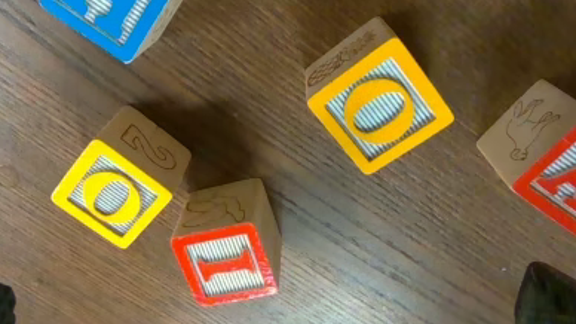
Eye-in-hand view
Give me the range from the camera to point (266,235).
It's about 6.6 in away.

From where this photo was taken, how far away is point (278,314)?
Point (278,314) sits about 8.3 in away.

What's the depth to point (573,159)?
I'd estimate 5.5 in.

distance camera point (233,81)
Point (233,81) sits about 6.4 in away.

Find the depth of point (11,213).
Approximately 7.5 in.

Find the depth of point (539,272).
Maybe 3.5 in.

